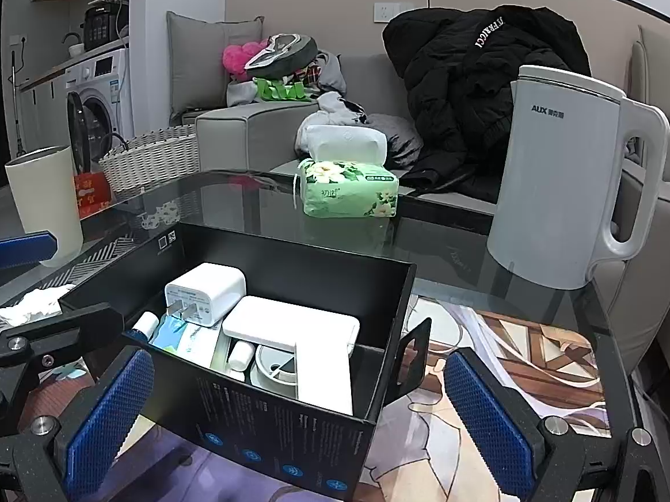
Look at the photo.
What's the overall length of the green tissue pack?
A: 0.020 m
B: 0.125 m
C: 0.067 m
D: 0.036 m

B

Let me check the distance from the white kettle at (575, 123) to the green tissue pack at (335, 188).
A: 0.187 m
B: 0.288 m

B

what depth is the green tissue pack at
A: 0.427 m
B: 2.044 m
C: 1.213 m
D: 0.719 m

A

